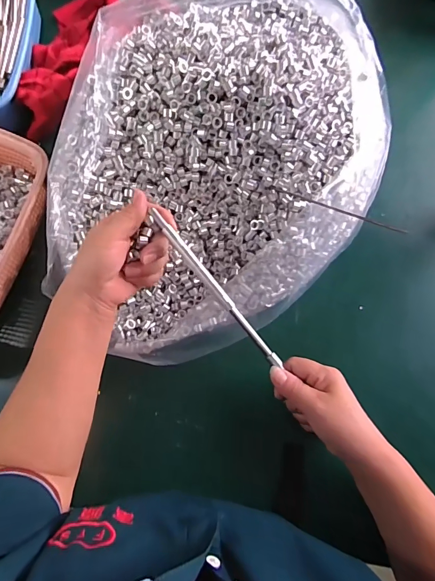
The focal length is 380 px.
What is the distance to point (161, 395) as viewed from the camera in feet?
1.488

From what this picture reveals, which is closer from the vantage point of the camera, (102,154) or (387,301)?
(102,154)

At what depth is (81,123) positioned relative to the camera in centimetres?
45.6

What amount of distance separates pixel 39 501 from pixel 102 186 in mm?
334

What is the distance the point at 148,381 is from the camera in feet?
1.501

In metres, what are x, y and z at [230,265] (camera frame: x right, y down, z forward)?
(0.015, -0.031, 0.465)

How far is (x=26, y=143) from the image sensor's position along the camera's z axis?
478 millimetres

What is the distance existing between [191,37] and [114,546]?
0.515 metres

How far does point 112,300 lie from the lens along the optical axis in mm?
389

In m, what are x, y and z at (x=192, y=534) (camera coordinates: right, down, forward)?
(-0.020, 0.191, 0.294)

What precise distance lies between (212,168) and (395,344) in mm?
313

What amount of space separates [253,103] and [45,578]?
0.463m

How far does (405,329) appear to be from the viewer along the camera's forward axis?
1.549 feet

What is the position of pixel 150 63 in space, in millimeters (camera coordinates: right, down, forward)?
(-80, -268, 445)

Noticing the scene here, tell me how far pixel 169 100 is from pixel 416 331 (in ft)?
1.344

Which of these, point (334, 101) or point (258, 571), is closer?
point (258, 571)

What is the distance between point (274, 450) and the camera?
0.438m

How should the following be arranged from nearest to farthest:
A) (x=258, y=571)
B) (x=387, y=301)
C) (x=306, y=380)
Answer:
(x=258, y=571), (x=306, y=380), (x=387, y=301)

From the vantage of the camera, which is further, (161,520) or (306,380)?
(306,380)

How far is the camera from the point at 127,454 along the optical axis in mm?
442

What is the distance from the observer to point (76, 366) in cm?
38.3

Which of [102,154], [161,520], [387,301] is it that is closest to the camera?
[161,520]

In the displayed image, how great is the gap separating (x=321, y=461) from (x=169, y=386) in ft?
0.655
